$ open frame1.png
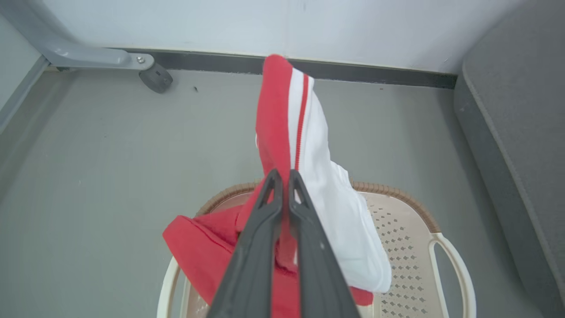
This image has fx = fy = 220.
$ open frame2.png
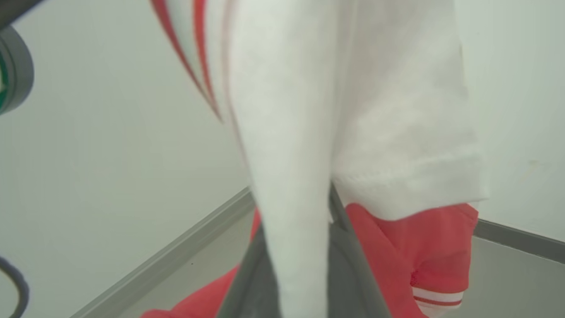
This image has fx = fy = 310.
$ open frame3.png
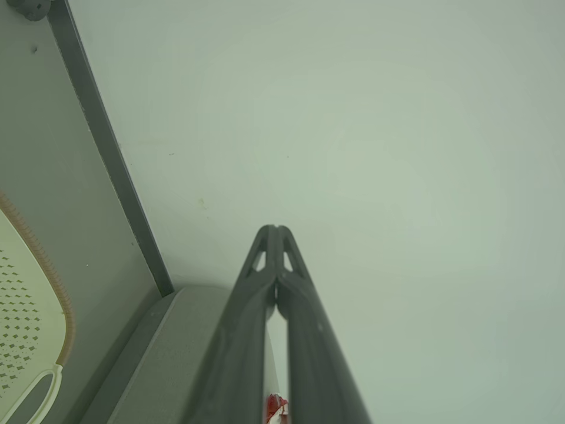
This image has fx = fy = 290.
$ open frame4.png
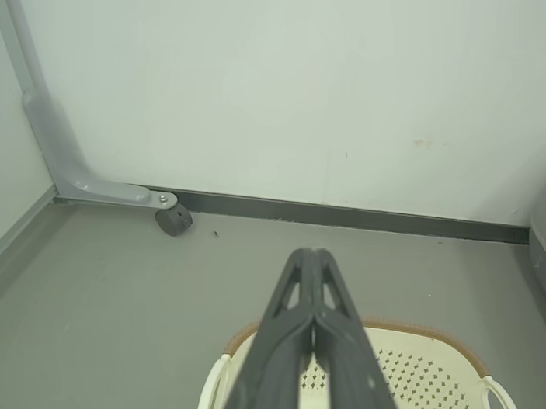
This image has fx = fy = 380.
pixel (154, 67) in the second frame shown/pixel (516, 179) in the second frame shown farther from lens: pixel (154, 67) in the second frame shown
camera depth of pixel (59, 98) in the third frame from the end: 0.56 m
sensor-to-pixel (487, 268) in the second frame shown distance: 0.58 m
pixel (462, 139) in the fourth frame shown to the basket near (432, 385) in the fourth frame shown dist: 0.43 m
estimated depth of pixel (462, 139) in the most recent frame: 0.65 m
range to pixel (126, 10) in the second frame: 0.61 m
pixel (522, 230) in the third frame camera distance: 0.63 m
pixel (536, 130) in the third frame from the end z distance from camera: 0.45 m
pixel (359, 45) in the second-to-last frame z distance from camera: 0.51 m
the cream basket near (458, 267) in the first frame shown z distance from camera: 0.23 m
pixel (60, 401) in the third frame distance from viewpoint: 0.50 m
